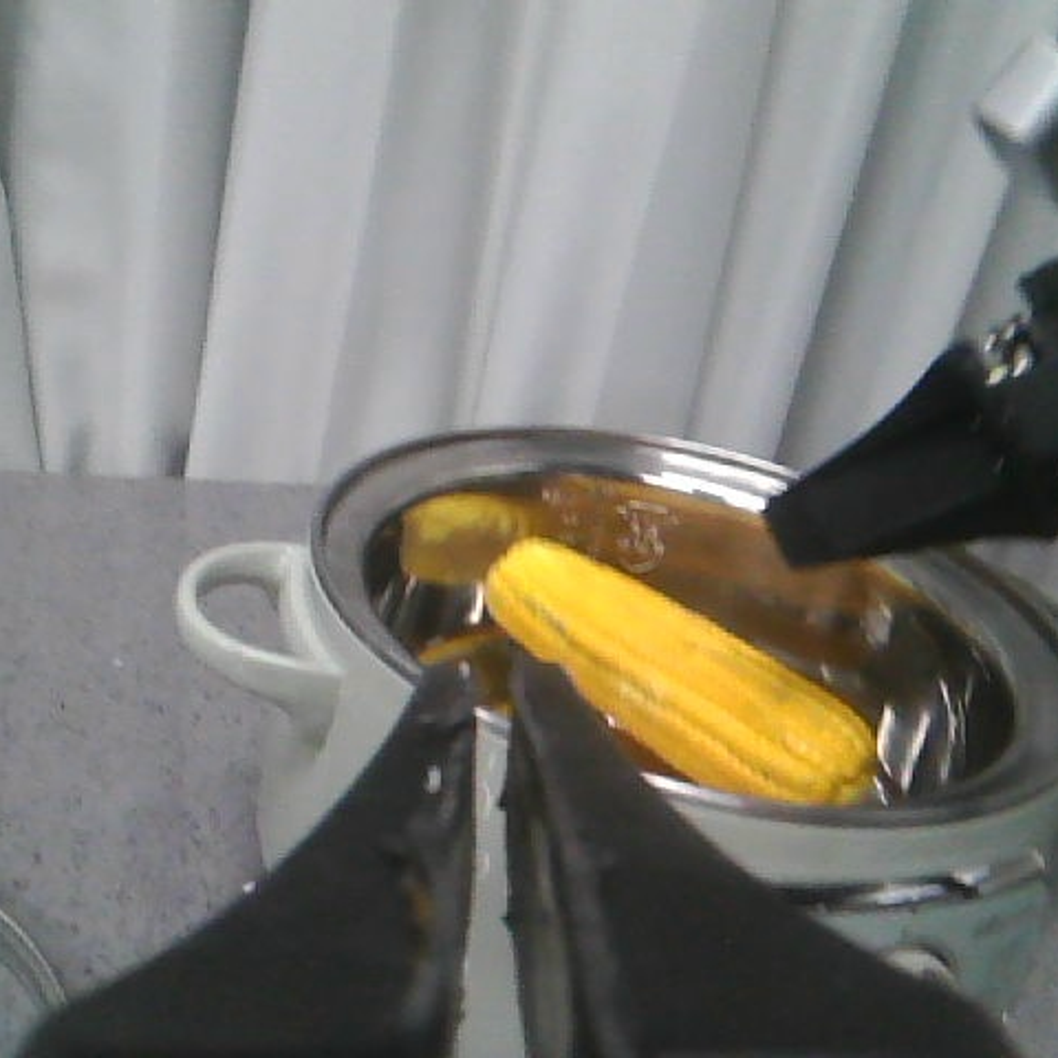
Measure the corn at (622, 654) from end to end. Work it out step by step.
True size ≈ 15.7 cm
Opposite edges: (487, 574), (857, 793)
Apparent size = √((857 − 487)² + (793 − 574)²) = 430 px
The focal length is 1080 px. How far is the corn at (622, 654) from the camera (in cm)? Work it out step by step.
Depth = focal length × true size / apparent size = 1080 × 15.7 / 430 = 39.4 cm
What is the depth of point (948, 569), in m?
0.395
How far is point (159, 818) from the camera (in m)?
0.406
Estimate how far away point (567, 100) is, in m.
0.621
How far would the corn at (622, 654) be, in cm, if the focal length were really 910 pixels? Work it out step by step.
Depth = focal length × true size / apparent size = 910 × 15.7 / 430 = 33.2 cm
